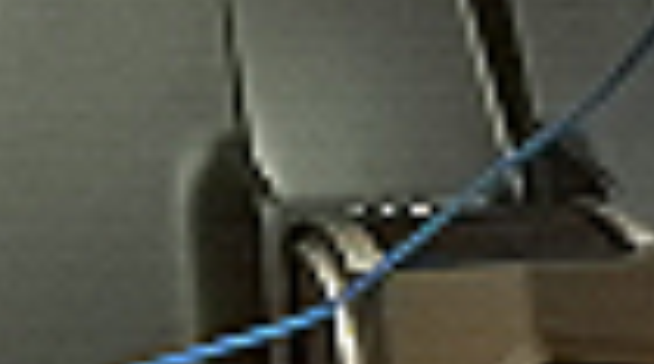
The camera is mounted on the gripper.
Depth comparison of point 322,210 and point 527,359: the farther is point 322,210.
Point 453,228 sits 0.390 m from the camera.
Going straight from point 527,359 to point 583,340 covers 0.027 m.
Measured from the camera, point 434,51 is 0.554 m away.
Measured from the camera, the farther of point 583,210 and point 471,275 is point 583,210.
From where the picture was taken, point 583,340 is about 0.293 m away.
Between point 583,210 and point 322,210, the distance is 0.127 m.
